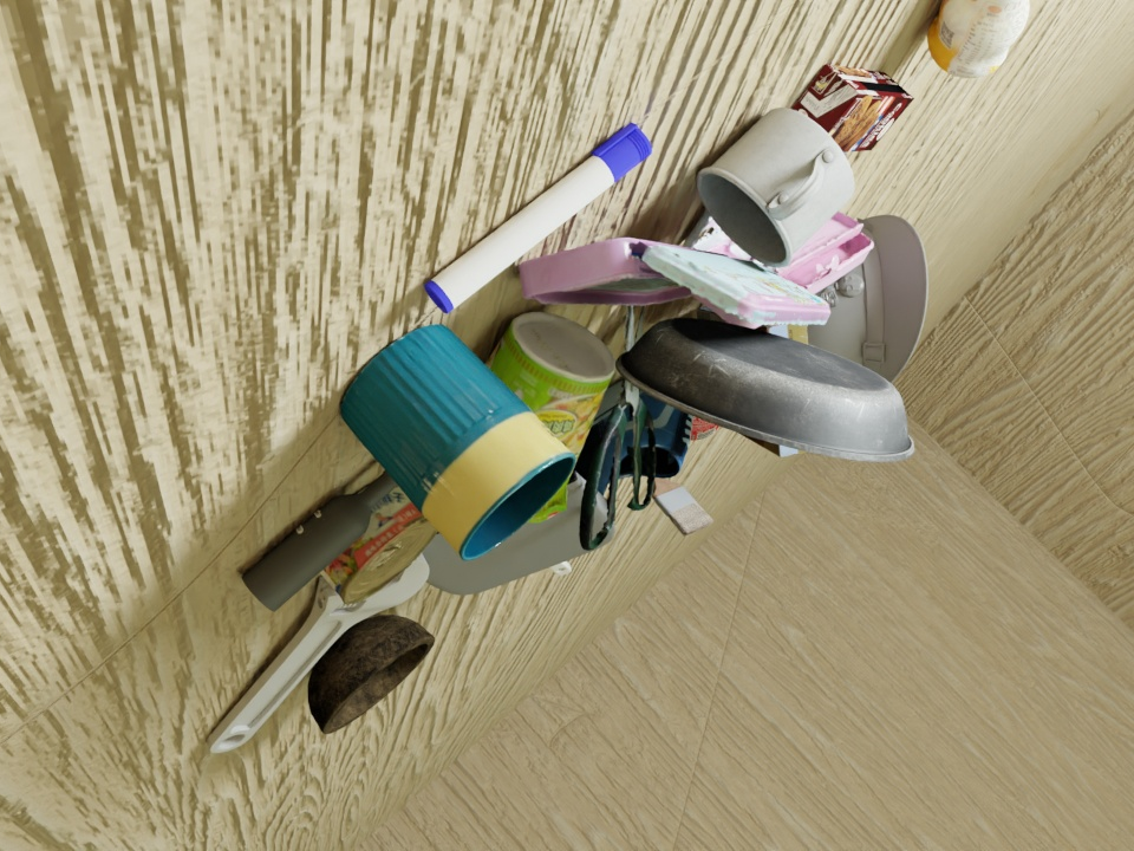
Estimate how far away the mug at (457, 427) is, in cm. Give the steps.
Edge pixels: (374, 356), (528, 521)
Real size parallel to the image plane ~ 12.6 cm
Apparent size = sqrt((528 - 374)**2 + (521 - 356)**2) = 226 px
Focal length ~ 1080 px
Distance from the camera = focal length * real size / apparent size = 1080 * 12.6 / 226 = 60.2 cm
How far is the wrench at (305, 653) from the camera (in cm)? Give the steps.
Edge pixels: (208, 741), (421, 556)
Real size parallel to the image plane ~ 22.3 cm
Apparent size = sqrt((421 - 208)**2 + (741 - 556)**2) = 282 px
Distance from the camera = focal length * real size / apparent size = 1080 * 22.3 / 282 = 85.4 cm
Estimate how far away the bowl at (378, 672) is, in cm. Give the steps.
Edge pixels: (315, 720), (415, 621)
Real size parallel to the image plane ~ 12.3 cm
Apparent size = sqrt((415 - 315)**2 + (720 - 621)**2) = 141 px
Distance from the camera = focal length * real size / apparent size = 1080 * 12.3 / 141 = 94.2 cm
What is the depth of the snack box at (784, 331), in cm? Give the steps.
Edge pixels: (779, 326), (780, 457)
Real size parallel to the image plane ~ 11.0 cm
Apparent size = sqrt((780 - 779)**2 + (457 - 326)**2) = 131 px
Distance from the camera = focal length * real size / apparent size = 1080 * 11.0 / 131 = 90.7 cm
